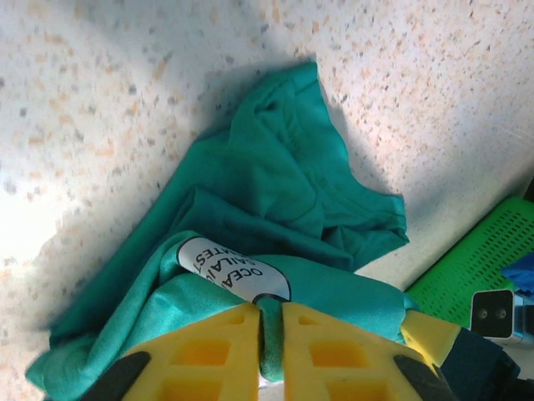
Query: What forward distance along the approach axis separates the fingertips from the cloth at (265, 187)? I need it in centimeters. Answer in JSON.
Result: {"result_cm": 6.2}
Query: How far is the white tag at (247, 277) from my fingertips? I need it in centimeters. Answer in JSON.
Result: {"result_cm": 1.4}
